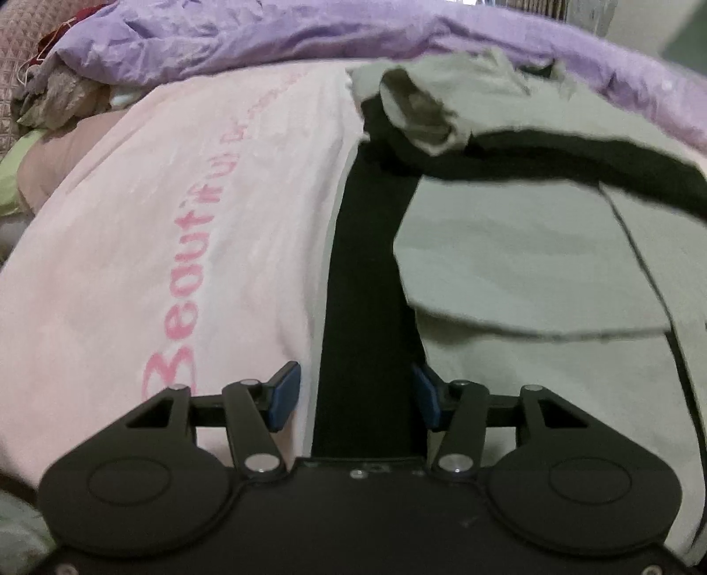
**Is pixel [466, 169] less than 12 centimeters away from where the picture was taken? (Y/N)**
N.

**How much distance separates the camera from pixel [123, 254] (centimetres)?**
19.8 centimeters.

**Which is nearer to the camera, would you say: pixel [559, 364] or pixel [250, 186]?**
Pixel [559, 364].

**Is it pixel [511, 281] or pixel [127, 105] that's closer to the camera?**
Pixel [511, 281].

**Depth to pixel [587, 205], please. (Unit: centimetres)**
22.6 centimeters.

